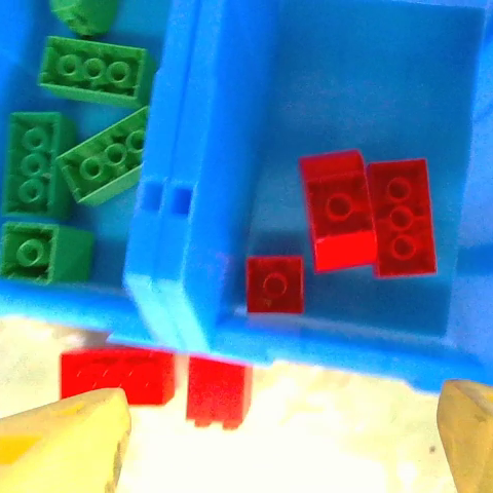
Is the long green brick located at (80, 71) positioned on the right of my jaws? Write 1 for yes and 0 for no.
0
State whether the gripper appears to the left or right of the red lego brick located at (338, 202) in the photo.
left
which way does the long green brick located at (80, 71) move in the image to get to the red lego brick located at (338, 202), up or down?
down
